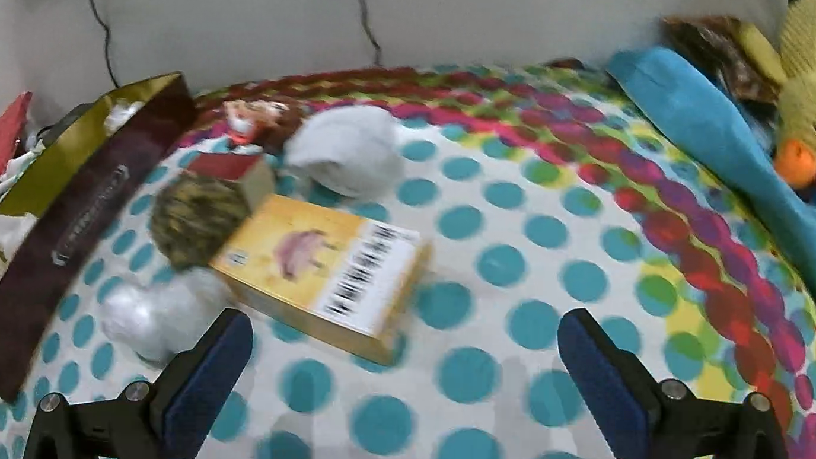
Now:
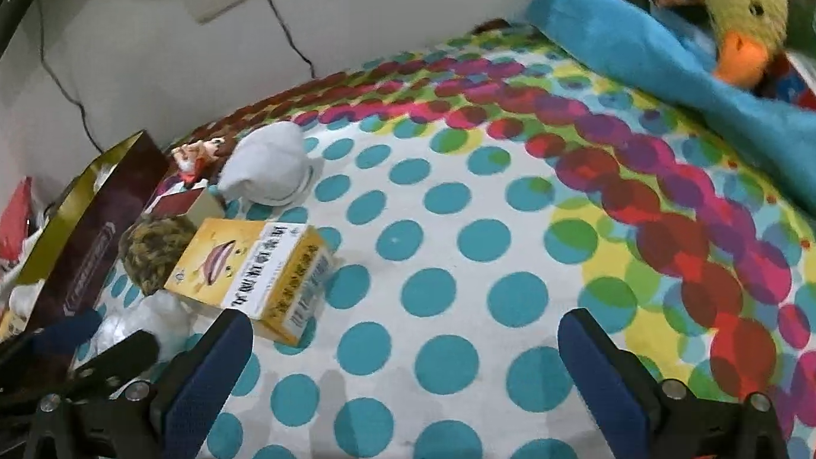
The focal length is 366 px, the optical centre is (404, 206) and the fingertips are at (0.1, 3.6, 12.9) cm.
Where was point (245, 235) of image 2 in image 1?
[335, 227]
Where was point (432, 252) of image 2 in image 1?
[536, 284]
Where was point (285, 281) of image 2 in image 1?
[399, 294]
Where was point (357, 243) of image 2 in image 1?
[453, 259]
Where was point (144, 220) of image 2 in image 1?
[189, 178]
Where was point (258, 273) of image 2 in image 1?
[367, 280]
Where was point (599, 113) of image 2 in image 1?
[673, 180]
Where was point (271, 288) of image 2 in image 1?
[384, 300]
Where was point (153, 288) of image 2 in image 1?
[188, 262]
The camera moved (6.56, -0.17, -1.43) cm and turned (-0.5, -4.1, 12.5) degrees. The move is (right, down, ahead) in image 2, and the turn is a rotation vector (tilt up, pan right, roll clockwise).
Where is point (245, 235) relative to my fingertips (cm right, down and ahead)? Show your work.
Same point in image 1: (335, 227)
Lens distortion: too large to triangulate
Depth ≈ 17.3 cm
Right of the camera ≈ -8.1 cm
Down from the camera ≈ 1.5 cm
Offset = (right, down, depth) − fingertips = (-8.1, 1.5, 17.3) − (0.1, 3.6, 12.9) = (-8.2, -2.1, 4.4) cm
Between the fingers? no
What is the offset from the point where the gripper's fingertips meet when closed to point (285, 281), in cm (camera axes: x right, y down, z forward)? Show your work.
Same point in image 1: (399, 294)
Lens distortion: small
Corrected for the turn = (399, 294) rotated by (0.5, 4.1, -12.5) degrees = (444, 287)
Disparity in x = 444 − 285 = 159 px
Pixels from centre = 444 − 404 = 40 px
Depth = (focal length × move right − pixels from centre × move ahead) ÷ disparity = (366 × 6.56 − 40 × (-1.43)) ÷ 159 = (2400.96 − (-57.2)) ÷ 159 = 2458.16 ÷ 159 = 15.5 cm
Right of the camera ≈ -5.3 cm
Down from the camera ≈ 3.4 cm
Offset = (right, down, depth) − fingertips = (-5.3, 3.4, 15.5) − (0.1, 3.6, 12.9) = (-5.4, -0.2, 2.6) cm
Between the fingers? no
